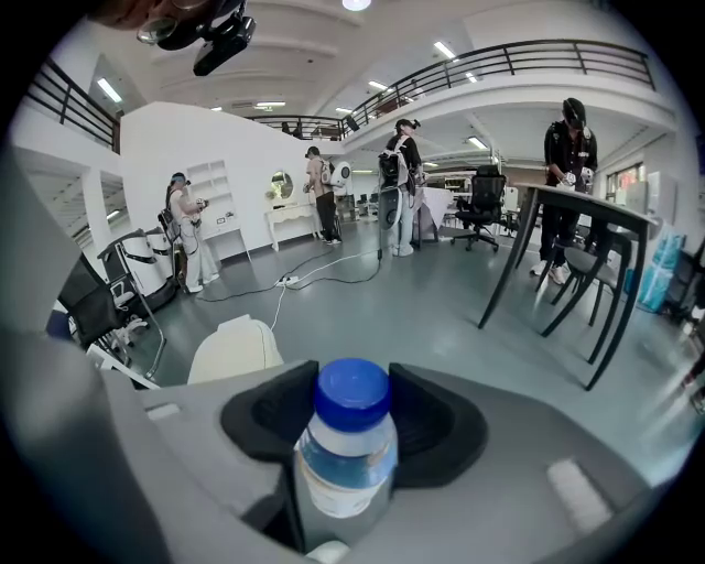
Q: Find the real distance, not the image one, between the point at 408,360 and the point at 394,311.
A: About 15.1 in, straight-line.
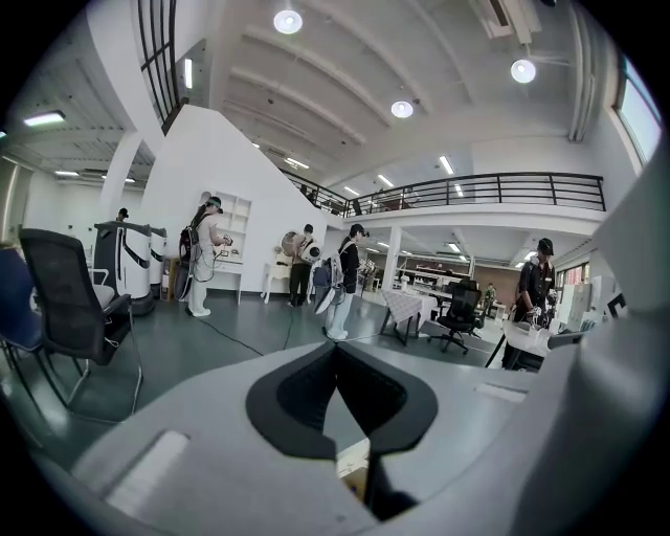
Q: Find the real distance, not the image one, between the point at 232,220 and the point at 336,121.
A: About 217.4 in, straight-line.
